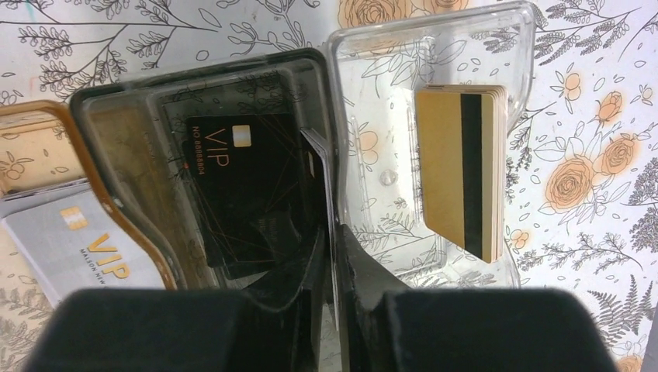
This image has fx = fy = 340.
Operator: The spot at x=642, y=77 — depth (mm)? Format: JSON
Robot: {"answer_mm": 219}
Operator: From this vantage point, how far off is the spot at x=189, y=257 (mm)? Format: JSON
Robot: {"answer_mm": 180}
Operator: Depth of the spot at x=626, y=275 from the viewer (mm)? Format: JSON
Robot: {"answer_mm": 282}
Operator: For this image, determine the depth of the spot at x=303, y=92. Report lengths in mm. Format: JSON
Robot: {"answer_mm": 171}
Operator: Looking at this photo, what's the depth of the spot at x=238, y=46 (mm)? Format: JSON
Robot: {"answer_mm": 162}
